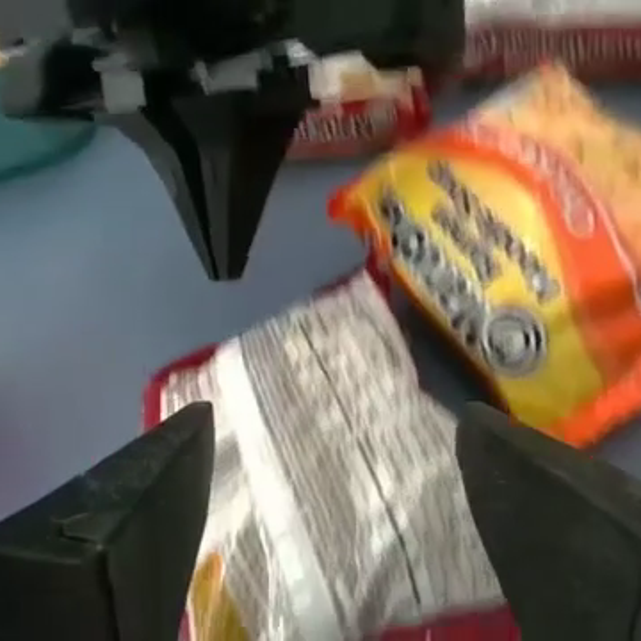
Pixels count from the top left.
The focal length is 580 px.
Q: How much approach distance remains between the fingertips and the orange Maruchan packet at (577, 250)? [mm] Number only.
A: 82
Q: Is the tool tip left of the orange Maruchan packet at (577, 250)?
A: yes
